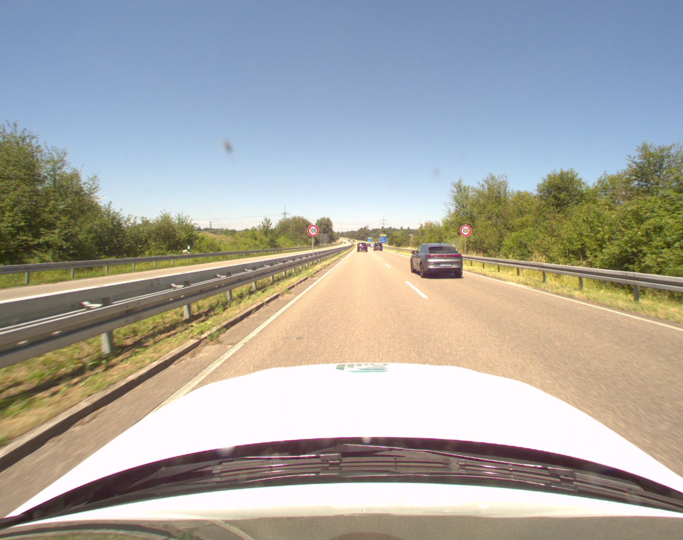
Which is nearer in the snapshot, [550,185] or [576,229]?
[576,229]

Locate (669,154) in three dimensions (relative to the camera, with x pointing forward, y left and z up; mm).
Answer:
(12112, -13444, 4633)

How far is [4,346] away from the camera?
10.2 feet

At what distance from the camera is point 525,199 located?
85.1 ft

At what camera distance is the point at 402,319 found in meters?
6.49

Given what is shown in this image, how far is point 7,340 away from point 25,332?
0.13m

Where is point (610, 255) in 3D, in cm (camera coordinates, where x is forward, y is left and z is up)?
(1093, -955, 50)

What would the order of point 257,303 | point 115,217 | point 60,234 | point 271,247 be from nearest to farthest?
1. point 257,303
2. point 60,234
3. point 115,217
4. point 271,247

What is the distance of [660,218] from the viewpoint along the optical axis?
33.2ft

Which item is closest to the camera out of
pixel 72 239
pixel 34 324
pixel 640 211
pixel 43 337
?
pixel 43 337

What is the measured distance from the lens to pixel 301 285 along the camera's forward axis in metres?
12.3

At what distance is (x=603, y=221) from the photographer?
13.4 m

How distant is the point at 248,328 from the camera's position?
6193mm

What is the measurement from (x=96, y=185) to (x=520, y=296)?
83.6 feet

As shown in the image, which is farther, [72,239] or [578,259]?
[72,239]

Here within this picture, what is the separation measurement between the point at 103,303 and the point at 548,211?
19468 millimetres

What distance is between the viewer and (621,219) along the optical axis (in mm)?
11159

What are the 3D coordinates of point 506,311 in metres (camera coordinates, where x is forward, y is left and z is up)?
(6.82, -3.54, -0.86)

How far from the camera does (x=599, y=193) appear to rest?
695 inches

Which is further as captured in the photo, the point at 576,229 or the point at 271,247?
the point at 271,247

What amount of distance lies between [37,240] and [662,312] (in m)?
28.0

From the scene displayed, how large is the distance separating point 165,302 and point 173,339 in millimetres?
699

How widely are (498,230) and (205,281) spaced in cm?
2132
